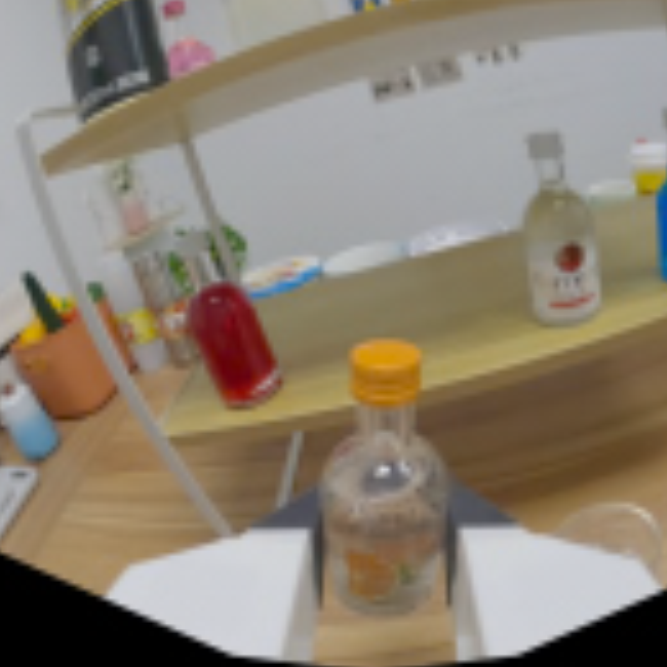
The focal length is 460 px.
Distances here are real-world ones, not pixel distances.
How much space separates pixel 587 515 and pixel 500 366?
0.10m

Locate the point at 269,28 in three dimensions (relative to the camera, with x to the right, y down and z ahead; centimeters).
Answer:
(-3.1, -12.9, 15.9)

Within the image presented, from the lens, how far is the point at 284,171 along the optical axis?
1969 millimetres

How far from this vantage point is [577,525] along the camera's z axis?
0.20m

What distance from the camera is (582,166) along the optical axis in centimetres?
179.9

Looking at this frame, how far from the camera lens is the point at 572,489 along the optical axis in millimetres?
295

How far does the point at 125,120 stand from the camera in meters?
0.17

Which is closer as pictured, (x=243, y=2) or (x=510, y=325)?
(x=243, y=2)

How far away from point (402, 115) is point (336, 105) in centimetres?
30.3

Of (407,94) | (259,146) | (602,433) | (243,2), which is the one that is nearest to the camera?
(243,2)

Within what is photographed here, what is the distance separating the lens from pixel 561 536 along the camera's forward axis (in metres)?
0.20

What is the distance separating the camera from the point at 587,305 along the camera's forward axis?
20.4 centimetres

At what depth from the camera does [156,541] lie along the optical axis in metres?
0.39

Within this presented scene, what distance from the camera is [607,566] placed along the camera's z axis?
0.07 meters

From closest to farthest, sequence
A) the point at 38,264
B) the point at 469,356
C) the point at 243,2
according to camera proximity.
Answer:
the point at 243,2, the point at 469,356, the point at 38,264

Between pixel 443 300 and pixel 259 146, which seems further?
pixel 259 146

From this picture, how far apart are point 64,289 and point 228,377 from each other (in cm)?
112.4

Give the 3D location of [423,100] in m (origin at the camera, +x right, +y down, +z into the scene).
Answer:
(0.384, -1.019, 1.749)

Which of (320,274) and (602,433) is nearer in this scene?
(602,433)

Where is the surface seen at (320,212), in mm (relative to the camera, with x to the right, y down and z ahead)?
(-66, -560, 2045)

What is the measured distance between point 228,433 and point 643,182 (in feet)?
2.23

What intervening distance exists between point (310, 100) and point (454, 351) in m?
1.89

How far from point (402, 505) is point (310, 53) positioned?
159mm
